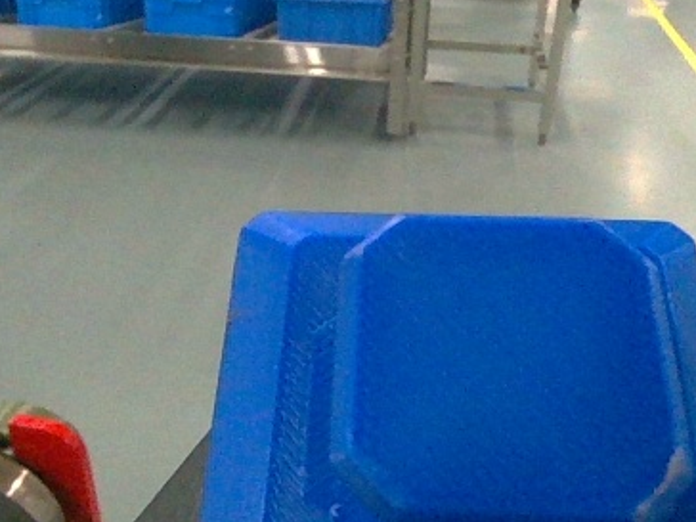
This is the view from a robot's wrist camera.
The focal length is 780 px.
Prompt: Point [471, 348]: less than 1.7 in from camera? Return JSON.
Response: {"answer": false}

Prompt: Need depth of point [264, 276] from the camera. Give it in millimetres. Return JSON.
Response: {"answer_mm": 71}

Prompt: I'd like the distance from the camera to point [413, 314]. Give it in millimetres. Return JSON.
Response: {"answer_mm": 66}

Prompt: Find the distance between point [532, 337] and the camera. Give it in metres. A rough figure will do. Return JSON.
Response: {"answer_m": 0.07}

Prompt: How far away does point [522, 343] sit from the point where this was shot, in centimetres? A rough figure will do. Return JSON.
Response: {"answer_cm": 7}

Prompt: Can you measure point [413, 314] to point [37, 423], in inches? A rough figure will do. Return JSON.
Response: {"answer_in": 15}

